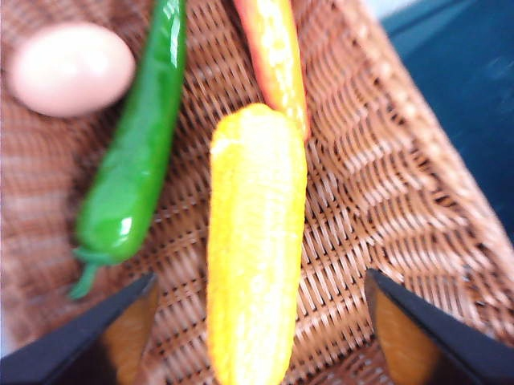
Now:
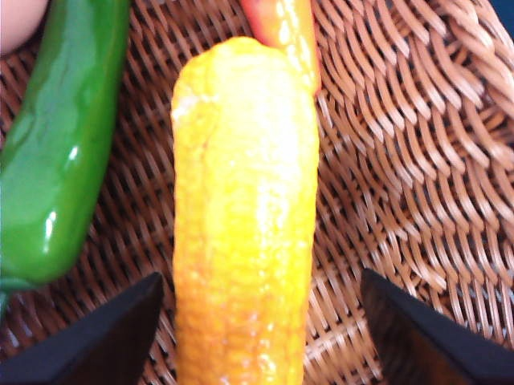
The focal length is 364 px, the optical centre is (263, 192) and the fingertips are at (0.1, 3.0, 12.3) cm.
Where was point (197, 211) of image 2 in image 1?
[226, 212]
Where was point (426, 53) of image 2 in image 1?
[377, 115]
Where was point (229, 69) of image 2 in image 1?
[249, 124]
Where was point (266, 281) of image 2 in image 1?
[270, 257]
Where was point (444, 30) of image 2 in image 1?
[387, 102]
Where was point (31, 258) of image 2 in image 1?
[115, 241]
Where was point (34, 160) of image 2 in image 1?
[121, 178]
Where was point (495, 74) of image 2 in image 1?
[418, 130]
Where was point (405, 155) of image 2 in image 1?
[368, 182]
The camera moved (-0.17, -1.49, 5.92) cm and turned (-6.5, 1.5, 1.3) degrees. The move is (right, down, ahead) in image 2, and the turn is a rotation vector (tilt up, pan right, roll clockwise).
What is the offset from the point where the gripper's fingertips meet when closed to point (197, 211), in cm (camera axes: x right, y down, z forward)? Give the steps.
In image 1: (226, 212)
Lens distortion: small
Corrected for the turn = (226, 212) rotated by (6.5, -1.5, -1.3) degrees = (216, 172)
Disparity in y = 172 − 211 = -39 px
Pixels from centre = 172 − 192 = -20 px
Depth = (focal length × move down − pixels from centre × move ahead) ÷ disparity = (364 × (-1.49) − (-20) × 5.92) ÷ (-39) = (-542.36 − (-118.4)) ÷ (-39) = -423.96 ÷ (-39) = 10.9 cm
Right of the camera = (x − centre x) × depth ÷ focal length = (197 − 263) × 10.9 ÷ 364 = -2.0 cm
Down from the camera = (y − centre y) × depth ÷ focal length = (211 − 192) × 10.9 ÷ 364 = 0.6 cm
Offset = (right, down, depth) − fingertips = (-2.0, 0.6, 10.9) − (0.1, 3.0, 12.3) = (-2.1, -2.4, -1.4) cm
Would closing now pinch that exact spot? no
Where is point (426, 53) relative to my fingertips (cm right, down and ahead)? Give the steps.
In image 1: (377, 115)
Lens distortion: small
Corrected for the turn = (377, 115) rotated by (6.5, -1.5, -1.3) degrees = (368, 69)
Disparity in x = 368 − 426 = -58 px
Pixels from centre = 368 − 263 = 105 px
Depth = (focal length × move right − pixels from centre × move ahead) ÷ disparity = (364 × (-0.17) − 105 × 5.92) ÷ (-58) = (-61.88 − 621.6) ÷ (-58) = -683.48 ÷ (-58) = 11.8 cm
Right of the camera = (x − centre x) × depth ÷ focal length = (426 − 263) × 11.8 ÷ 364 = 5.3 cm
Down from the camera = (y − centre y) × depth ÷ focal length = (53 − 192) × 11.8 ÷ 364 = -4.5 cm
Offset = (right, down, depth) − fingertips = (5.3, -4.5, 11.8) − (0.1, 3.0, 12.3) = (5.2, -7.5, -0.5) cm
Would closing now pinch that exact spot? no
